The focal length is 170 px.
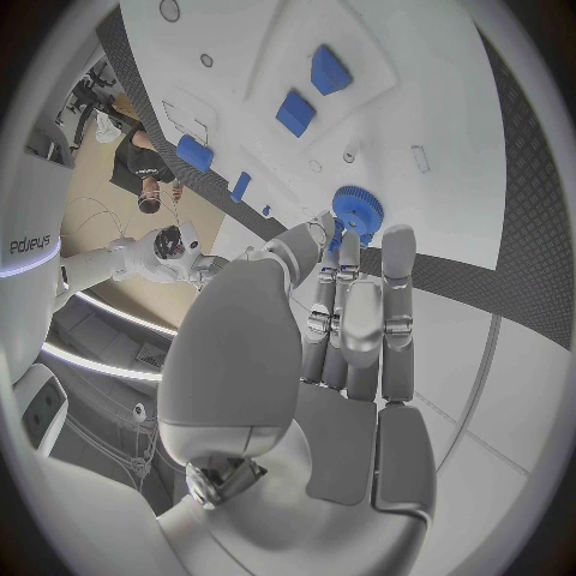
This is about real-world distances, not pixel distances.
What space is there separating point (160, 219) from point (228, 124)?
2.08 m

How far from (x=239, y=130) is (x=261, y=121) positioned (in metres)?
0.04

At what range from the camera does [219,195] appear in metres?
0.46

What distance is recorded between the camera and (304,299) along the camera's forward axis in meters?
1.55

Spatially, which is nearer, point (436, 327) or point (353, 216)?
point (353, 216)

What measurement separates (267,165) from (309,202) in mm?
76

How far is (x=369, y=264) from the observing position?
323 mm

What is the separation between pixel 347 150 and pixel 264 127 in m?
0.09

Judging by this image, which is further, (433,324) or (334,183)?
(433,324)

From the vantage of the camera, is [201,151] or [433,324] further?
[433,324]

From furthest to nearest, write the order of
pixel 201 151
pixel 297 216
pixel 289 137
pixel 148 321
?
pixel 148 321
pixel 297 216
pixel 201 151
pixel 289 137

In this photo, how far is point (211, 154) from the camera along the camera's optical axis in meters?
0.22

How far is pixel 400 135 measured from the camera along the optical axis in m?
0.07

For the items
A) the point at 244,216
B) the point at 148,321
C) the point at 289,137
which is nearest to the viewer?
the point at 289,137

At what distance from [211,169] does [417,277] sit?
450mm

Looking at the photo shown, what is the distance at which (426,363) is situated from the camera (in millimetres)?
635

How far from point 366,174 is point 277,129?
0.295 feet

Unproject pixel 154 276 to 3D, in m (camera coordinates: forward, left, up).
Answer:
(0.314, 0.331, 0.025)

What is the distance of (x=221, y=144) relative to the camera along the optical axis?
192 mm

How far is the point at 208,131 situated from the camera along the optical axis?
140 mm

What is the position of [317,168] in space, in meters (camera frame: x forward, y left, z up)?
(0.156, -0.029, 0.104)

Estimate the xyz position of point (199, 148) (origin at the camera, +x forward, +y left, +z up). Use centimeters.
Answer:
(19.8, 14.4, 18.0)

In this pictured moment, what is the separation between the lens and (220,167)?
0.856ft
